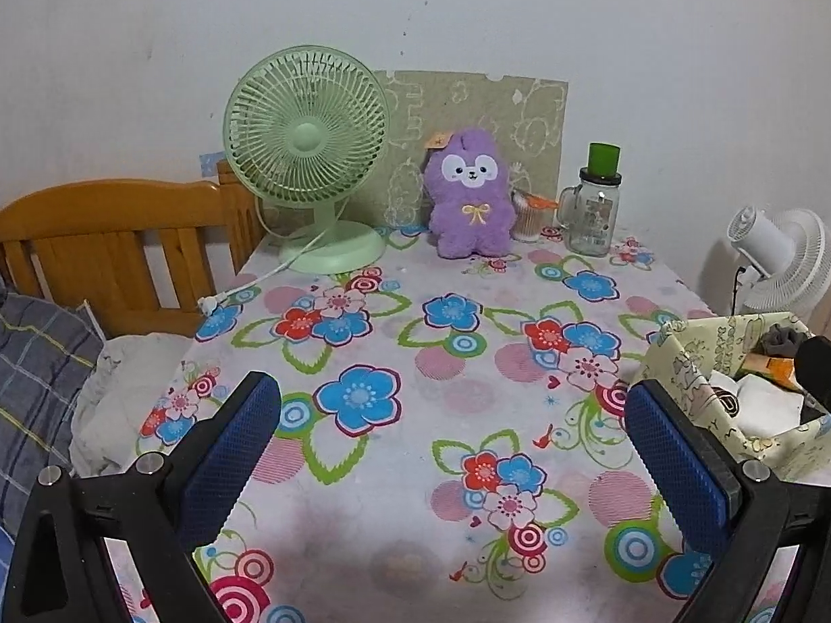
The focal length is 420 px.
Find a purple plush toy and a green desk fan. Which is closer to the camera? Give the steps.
Purple plush toy: pixel (466, 179), depth ≈ 64.8 cm
Green desk fan: pixel (308, 115), depth ≈ 45.8 cm
Depths: 45.8 < 64.8
Closer to the camera: green desk fan
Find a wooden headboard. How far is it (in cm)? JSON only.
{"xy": [94, 256], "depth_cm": 66.5}
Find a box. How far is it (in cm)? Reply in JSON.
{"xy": [724, 344], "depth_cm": 34.2}
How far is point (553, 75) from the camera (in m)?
0.69
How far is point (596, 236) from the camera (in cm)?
66.6
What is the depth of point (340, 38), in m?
0.62
